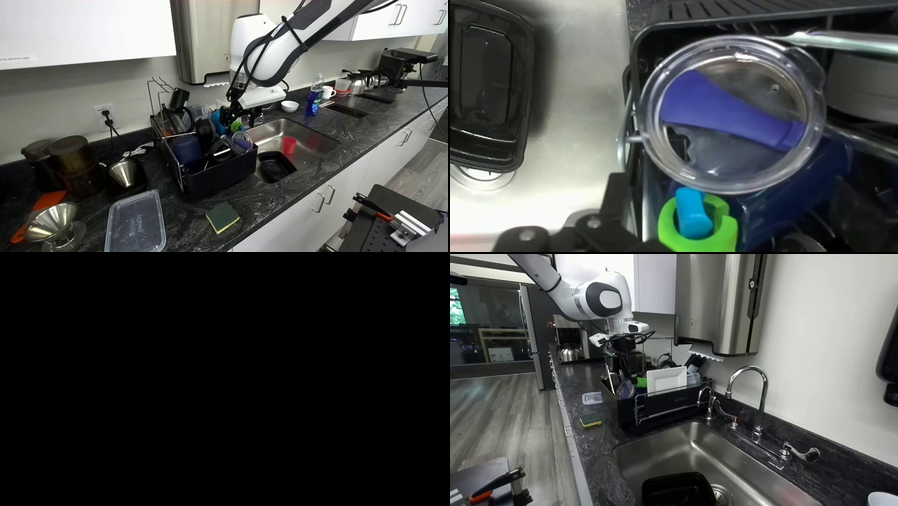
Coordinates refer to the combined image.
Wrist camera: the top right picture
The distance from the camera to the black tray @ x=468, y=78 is 51.0 cm.
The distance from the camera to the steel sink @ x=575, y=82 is 51.9 cm.
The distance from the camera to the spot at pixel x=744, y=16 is 17.7 cm.
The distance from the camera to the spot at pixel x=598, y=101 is 53.0 cm.
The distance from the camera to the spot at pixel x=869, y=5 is 17.6 cm.
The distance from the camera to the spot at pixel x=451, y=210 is 59.9 cm.
